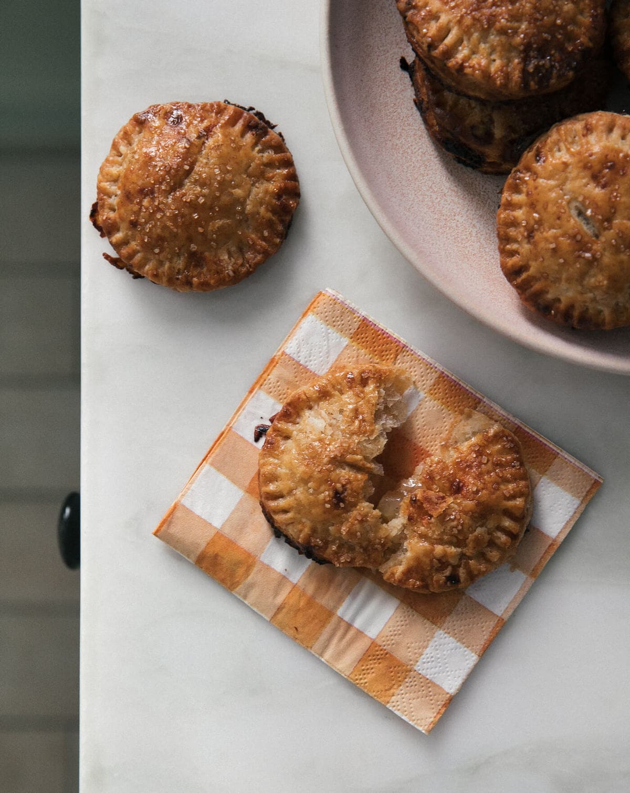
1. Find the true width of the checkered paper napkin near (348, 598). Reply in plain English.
Close to 4.7 in.
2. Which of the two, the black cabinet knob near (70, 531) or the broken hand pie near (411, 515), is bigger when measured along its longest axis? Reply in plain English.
Going with the broken hand pie.
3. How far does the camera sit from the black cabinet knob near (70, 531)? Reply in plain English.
Roughly 19.6 in.
